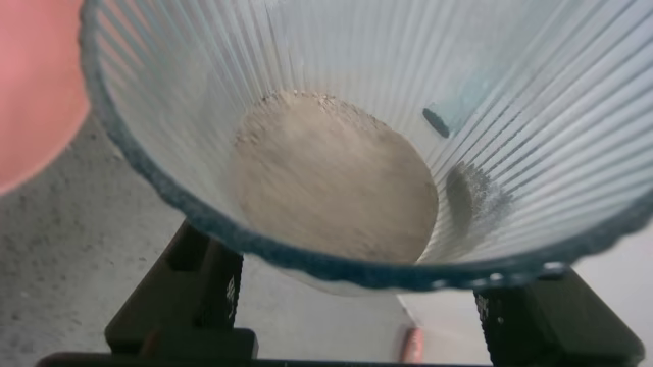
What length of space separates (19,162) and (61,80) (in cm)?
4.2

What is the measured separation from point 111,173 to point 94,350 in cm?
12.5

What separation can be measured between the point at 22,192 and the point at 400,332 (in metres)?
0.961

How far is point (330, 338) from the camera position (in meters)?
0.556

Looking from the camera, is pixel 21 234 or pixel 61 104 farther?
pixel 21 234

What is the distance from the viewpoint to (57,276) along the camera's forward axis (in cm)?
20.8

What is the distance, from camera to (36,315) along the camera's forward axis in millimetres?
200

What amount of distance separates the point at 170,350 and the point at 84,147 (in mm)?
210

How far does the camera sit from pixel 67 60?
0.493 ft

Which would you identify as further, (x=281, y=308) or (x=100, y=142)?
(x=281, y=308)

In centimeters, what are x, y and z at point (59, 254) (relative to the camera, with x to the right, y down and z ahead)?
(-16.8, 4.3, 20.9)

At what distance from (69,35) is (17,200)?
0.105m

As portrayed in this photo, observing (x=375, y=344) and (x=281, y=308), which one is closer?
(x=281, y=308)

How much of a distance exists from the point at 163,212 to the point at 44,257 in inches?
3.27

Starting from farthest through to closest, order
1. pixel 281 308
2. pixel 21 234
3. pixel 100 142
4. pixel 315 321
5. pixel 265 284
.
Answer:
pixel 315 321
pixel 281 308
pixel 265 284
pixel 100 142
pixel 21 234

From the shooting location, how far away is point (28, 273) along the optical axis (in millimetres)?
195

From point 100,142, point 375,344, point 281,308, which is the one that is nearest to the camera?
point 100,142

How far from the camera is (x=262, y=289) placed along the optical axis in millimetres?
392

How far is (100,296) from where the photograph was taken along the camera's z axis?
23.2 cm

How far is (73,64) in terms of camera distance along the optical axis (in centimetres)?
15.0

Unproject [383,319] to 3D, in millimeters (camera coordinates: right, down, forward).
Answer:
(143, 322, 803)

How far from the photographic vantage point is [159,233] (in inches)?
10.56

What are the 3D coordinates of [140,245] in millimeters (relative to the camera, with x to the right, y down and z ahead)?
(-142, 45, 254)
